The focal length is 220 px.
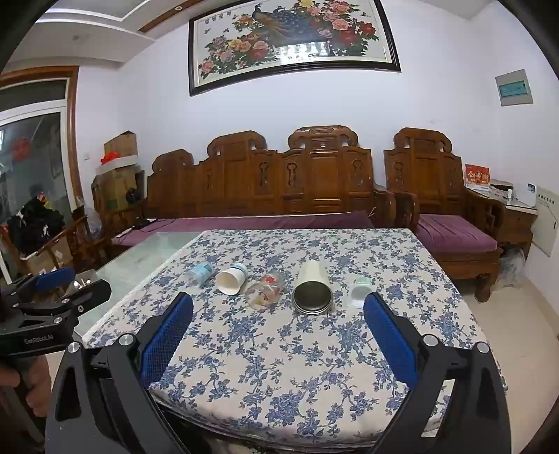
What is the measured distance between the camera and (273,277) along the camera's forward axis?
1.706 feet

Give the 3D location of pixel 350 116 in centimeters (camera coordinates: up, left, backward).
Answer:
(89.0, -54.6, -137.2)

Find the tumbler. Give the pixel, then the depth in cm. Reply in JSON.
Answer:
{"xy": [312, 289], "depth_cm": 47.0}

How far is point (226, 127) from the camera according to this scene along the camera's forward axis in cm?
162.1

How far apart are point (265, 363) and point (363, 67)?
186.6 cm

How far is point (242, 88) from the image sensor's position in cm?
146.5

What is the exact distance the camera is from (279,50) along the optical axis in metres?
1.271

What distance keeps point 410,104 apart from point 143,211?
2.679m

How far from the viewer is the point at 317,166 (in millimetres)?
1509

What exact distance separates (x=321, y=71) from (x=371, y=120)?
54.6 centimetres

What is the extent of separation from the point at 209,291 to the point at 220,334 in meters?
0.187

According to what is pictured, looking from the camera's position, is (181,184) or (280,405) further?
(181,184)

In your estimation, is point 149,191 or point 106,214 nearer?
point 106,214

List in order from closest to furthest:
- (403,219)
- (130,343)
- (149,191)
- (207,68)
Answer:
1. (130,343)
2. (403,219)
3. (207,68)
4. (149,191)

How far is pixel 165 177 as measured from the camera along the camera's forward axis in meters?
1.860

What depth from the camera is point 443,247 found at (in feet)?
2.793

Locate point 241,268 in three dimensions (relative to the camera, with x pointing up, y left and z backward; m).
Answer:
(-0.091, 0.102, -0.592)

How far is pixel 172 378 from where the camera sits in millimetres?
302
